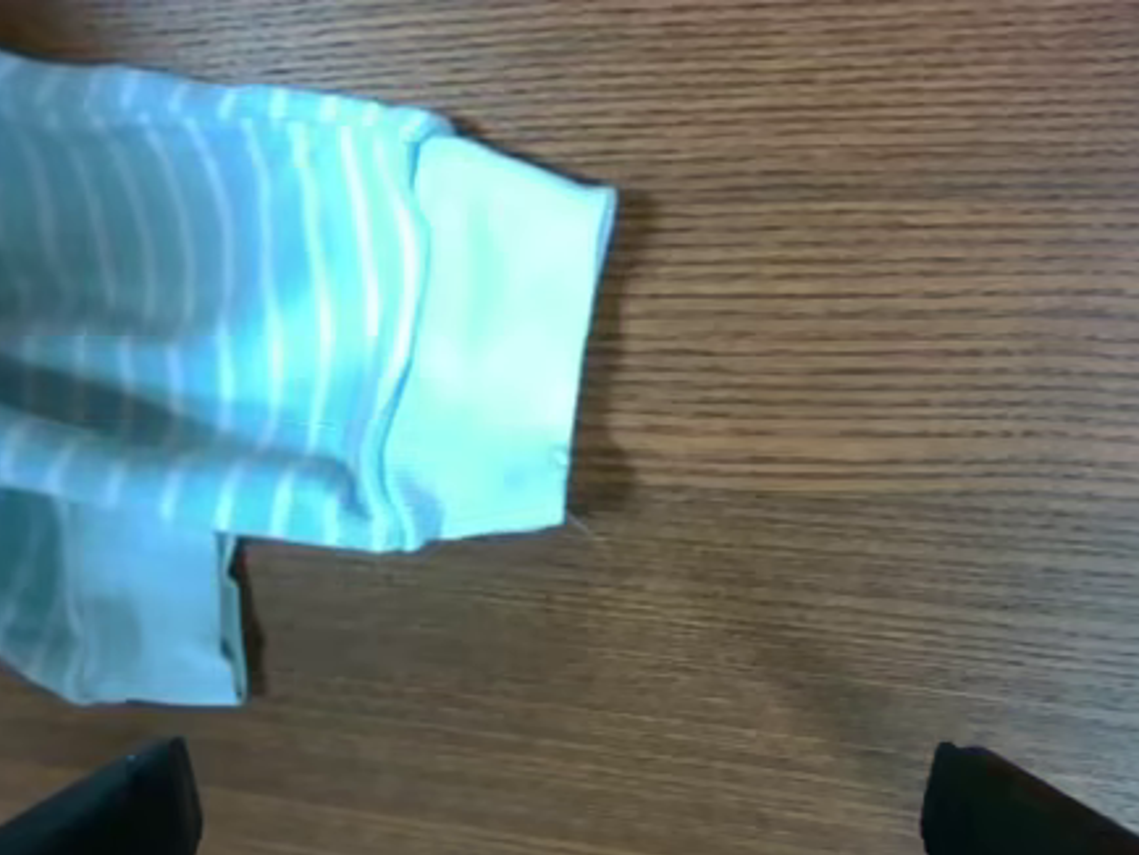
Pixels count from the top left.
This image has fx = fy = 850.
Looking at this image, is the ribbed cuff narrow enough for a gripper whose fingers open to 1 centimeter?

no

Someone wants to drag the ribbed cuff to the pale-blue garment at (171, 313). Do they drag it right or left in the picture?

left

